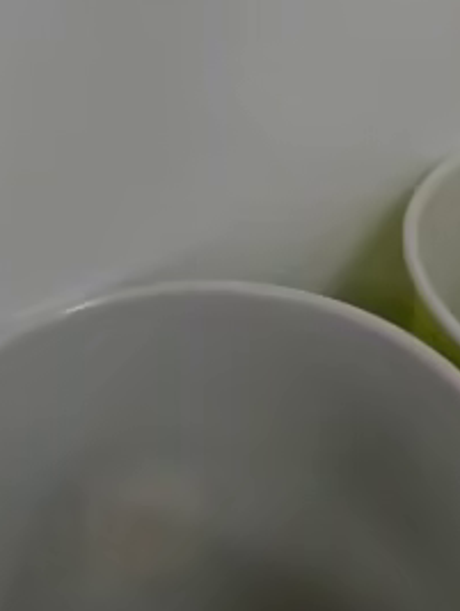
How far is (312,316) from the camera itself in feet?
1.150

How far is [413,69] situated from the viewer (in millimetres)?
375

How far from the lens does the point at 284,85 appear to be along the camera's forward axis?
0.343m

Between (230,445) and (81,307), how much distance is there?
9.4 centimetres

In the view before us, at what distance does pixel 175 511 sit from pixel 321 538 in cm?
6.5

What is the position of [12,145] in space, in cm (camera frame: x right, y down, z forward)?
(-7.2, -5.3, 29.6)

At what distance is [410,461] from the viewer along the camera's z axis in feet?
1.120

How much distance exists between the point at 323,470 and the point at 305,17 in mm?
183

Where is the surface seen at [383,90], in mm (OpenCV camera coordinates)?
(65, -91, 372)

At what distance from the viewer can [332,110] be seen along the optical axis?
0.364 m

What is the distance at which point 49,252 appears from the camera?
32.7 cm

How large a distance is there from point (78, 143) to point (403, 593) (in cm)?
21.2

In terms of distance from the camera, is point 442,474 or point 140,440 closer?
point 442,474

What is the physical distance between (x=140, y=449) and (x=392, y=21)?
0.204 meters

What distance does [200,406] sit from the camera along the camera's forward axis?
1.241 ft

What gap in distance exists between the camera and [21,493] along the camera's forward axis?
356 millimetres

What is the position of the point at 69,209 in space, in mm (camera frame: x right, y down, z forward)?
(-57, -35, 321)

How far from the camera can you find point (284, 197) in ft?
1.230

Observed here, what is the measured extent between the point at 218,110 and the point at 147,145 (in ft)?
0.100

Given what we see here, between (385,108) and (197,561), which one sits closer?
(385,108)

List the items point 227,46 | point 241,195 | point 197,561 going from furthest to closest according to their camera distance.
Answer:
point 197,561 → point 241,195 → point 227,46

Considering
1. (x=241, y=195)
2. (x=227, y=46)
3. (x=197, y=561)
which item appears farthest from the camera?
(x=197, y=561)
